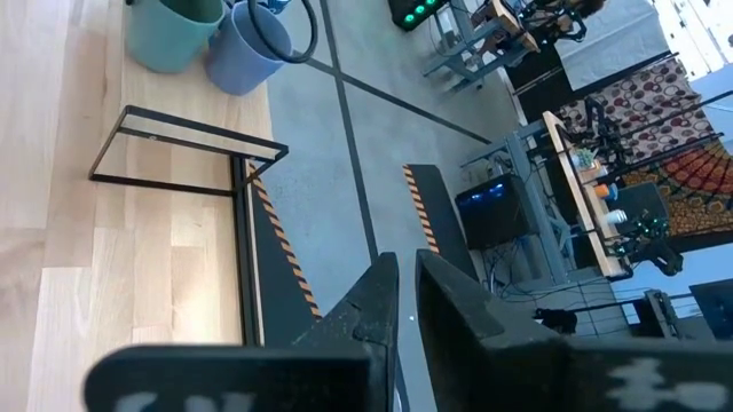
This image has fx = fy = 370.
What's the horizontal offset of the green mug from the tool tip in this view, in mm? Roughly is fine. Estimate: 221 mm to the left.
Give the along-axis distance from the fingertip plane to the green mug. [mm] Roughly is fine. Around 349 mm to go.
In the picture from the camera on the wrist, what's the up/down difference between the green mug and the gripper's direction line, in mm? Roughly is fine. Should be 97 mm up.
